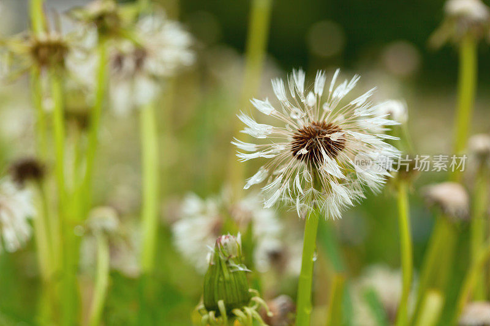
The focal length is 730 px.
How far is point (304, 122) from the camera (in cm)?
18.4
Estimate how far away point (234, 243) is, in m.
0.18
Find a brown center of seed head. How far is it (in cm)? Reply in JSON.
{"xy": [317, 142], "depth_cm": 17.9}
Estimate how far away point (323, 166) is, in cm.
17.4
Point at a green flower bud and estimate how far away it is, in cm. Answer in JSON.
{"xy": [226, 276], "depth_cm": 17.2}
